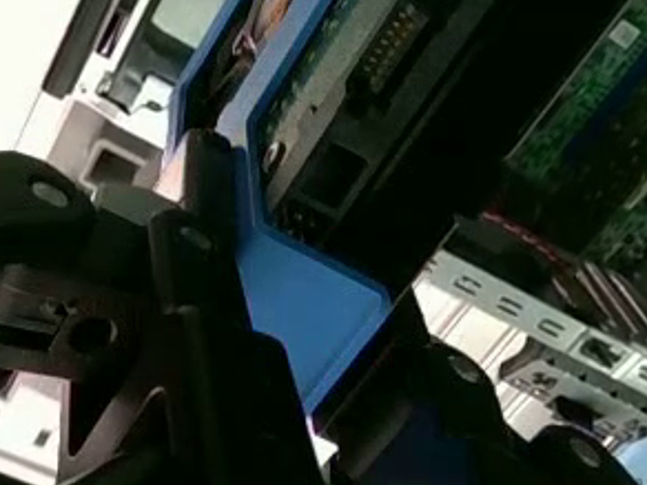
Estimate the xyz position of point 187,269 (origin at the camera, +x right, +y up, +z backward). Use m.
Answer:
(-0.017, -0.003, -0.108)

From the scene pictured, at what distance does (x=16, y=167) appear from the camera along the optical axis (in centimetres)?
10.6

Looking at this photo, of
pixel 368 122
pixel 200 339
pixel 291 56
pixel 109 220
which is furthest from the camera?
pixel 291 56

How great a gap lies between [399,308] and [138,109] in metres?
0.205

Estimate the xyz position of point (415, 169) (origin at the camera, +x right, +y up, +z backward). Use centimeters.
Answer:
(1.4, 1.1, -13.6)

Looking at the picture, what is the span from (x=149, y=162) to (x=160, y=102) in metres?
0.183

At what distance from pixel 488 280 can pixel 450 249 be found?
0.021 m

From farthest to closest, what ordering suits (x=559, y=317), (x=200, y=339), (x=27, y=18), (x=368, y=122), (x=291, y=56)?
1. (x=27, y=18)
2. (x=559, y=317)
3. (x=291, y=56)
4. (x=368, y=122)
5. (x=200, y=339)

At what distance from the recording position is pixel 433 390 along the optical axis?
12.1 cm

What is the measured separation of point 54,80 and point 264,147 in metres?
0.184

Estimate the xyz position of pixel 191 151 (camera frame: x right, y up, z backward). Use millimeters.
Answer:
(-23, 16, -152)

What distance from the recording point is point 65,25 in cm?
30.7

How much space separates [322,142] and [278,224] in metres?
0.015

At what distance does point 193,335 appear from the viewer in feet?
0.302

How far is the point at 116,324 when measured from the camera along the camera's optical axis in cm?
10.7

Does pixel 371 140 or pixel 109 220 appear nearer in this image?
pixel 109 220

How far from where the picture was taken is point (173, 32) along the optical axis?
12.78 inches

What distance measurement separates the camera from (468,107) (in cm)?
13.2

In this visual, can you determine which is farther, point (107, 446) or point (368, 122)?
point (368, 122)

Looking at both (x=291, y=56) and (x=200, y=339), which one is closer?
(x=200, y=339)

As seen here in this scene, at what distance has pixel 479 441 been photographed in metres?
0.111

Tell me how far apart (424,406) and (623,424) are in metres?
0.382

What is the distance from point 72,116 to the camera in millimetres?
498
